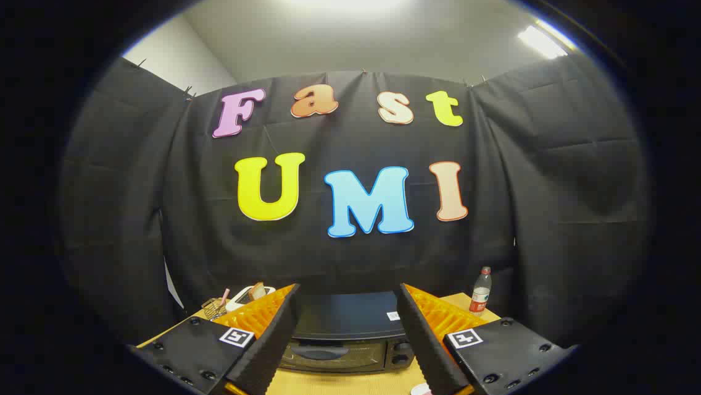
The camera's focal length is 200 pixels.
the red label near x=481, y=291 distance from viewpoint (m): 0.487
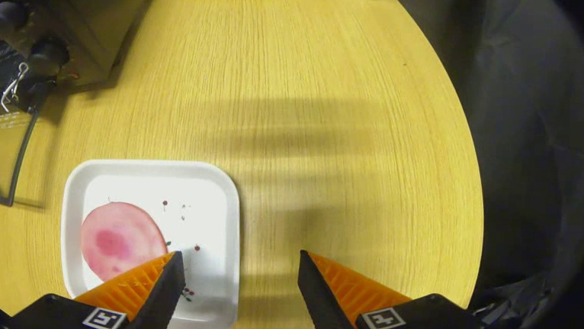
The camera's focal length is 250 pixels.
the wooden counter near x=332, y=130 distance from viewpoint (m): 0.200
